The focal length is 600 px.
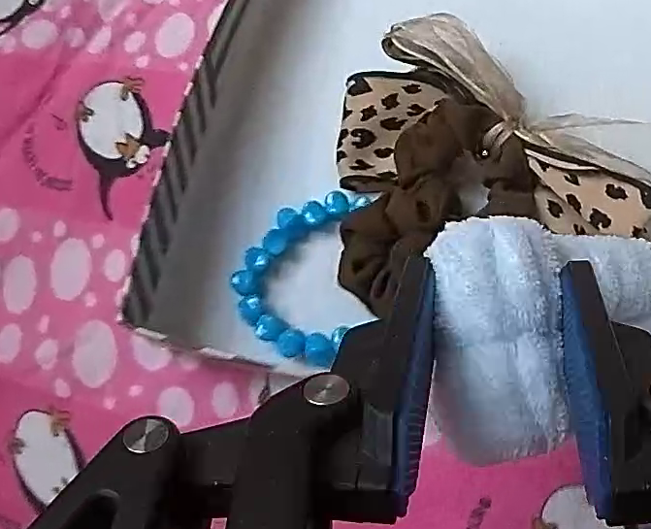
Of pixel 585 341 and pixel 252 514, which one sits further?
pixel 585 341

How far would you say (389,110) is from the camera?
0.223 m

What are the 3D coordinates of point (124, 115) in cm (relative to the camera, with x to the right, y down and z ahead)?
(-8.7, -5.7, 23.8)

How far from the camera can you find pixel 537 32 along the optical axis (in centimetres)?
23.7

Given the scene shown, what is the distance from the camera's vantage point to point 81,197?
228 millimetres

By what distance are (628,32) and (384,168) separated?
0.445ft

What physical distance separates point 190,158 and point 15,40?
0.128m

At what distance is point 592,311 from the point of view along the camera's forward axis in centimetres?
9.2

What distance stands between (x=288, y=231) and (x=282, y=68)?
0.074 metres

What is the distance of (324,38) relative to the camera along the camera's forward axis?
24.3cm

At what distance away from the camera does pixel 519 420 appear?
0.342 feet

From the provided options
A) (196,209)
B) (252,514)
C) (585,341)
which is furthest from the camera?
(196,209)

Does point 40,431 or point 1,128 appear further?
point 1,128

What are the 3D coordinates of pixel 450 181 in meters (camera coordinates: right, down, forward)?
(0.043, -0.028, 0.201)

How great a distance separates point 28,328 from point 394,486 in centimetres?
19.0

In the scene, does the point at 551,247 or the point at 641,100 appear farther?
the point at 641,100

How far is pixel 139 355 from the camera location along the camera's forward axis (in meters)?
0.211

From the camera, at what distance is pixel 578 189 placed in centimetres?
18.3

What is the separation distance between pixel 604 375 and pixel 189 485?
0.059 m

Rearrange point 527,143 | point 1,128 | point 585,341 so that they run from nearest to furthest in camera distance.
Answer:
1. point 585,341
2. point 527,143
3. point 1,128

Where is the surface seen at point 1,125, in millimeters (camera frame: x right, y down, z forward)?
(-149, -51, 237)

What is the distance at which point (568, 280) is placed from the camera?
105 mm

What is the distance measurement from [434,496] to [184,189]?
133mm
